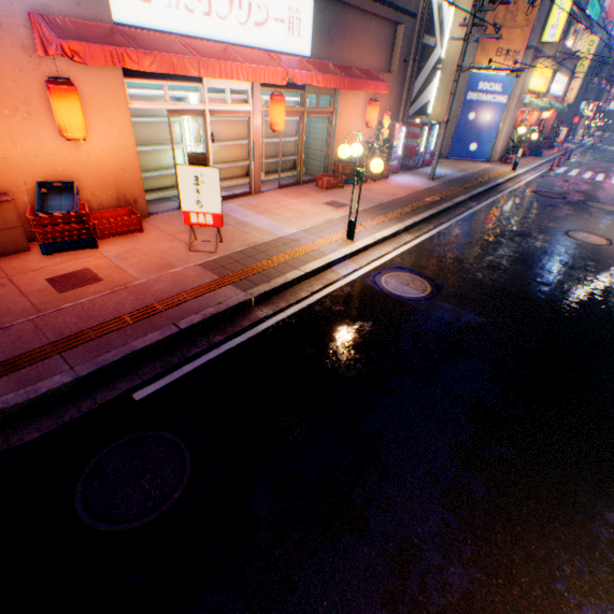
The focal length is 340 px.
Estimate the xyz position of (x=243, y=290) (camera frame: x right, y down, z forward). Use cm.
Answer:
(-113, -30, 622)

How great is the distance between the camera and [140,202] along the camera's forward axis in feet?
28.0

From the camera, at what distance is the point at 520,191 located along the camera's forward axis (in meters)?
15.8

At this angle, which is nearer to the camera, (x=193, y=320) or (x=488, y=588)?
(x=488, y=588)

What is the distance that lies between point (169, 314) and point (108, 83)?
17.1ft

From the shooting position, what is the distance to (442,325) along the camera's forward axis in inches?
240

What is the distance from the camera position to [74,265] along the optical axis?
6.59 meters

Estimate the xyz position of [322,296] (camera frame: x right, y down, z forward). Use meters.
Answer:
(0.30, -0.21, 6.65)

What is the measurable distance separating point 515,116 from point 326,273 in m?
20.8

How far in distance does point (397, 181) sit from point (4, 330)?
13.9 meters

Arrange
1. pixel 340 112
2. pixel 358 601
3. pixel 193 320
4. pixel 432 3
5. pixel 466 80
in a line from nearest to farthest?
pixel 358 601 < pixel 193 320 < pixel 340 112 < pixel 432 3 < pixel 466 80

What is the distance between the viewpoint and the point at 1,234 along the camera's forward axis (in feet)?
21.3

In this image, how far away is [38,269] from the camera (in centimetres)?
637

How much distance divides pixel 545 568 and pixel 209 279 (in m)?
6.00

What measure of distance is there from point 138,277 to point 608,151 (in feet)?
162

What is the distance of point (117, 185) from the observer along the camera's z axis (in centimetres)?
800

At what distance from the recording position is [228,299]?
595 centimetres

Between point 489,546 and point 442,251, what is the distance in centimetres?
722

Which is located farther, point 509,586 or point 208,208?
point 208,208

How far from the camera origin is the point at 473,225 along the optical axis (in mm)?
11039

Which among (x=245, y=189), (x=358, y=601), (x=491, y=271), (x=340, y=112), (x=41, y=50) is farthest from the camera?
(x=340, y=112)

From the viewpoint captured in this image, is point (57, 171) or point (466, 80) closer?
point (57, 171)

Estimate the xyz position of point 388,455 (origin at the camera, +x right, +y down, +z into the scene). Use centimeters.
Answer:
(93, 167, 385)
